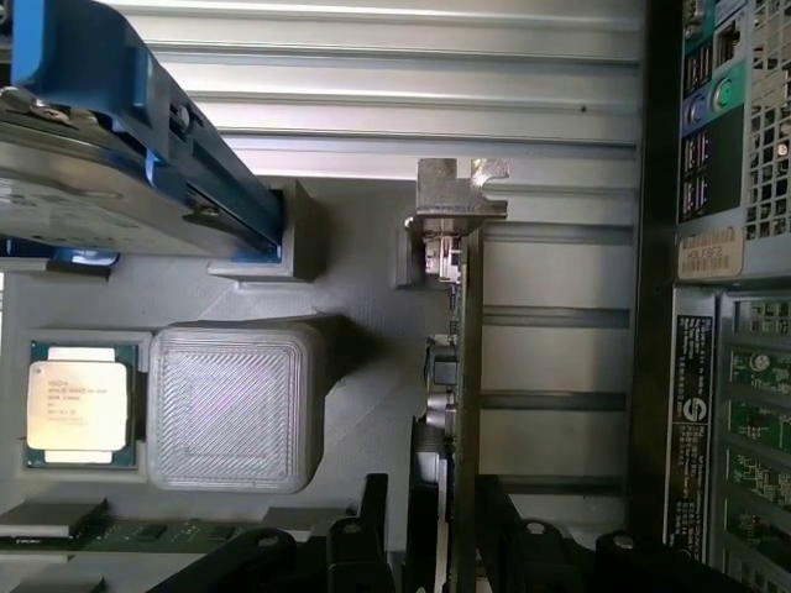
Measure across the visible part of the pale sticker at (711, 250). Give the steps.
Real span ≈ 1.8 cm
Endpoints: (711, 231), (711, 278)
Span in pixels = 278 − 231 = 47 px
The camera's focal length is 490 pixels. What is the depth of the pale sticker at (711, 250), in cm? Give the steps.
Distance from the camera = focal length × real span ÷ span in pixels = 490 × 1.8 ÷ 47 = 18.8 cm
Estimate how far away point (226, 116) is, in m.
0.23
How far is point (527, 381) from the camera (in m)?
0.23
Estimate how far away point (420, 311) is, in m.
0.22
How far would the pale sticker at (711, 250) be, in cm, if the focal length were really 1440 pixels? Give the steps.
Distance from the camera = focal length × real span ÷ span in pixels = 1440 × 1.8 ÷ 47 = 55.1 cm
